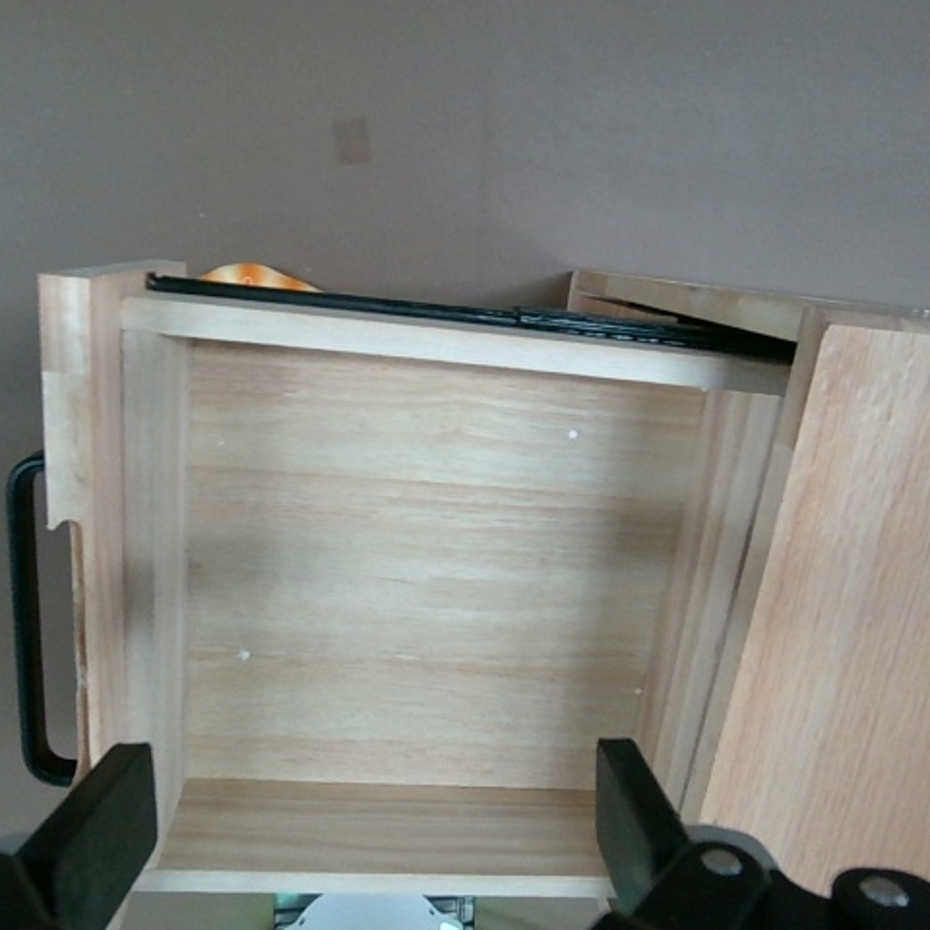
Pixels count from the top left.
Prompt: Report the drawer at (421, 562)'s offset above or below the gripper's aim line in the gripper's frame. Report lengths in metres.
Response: down 0.034

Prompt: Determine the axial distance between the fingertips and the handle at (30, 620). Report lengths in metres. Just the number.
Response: 0.170

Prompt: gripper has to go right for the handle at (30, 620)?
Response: no

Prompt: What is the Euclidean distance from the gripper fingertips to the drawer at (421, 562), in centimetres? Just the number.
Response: 24.0

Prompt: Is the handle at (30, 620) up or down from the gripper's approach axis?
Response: down

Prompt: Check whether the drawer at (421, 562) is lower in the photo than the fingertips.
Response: no

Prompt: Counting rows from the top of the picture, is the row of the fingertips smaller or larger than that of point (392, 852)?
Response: smaller

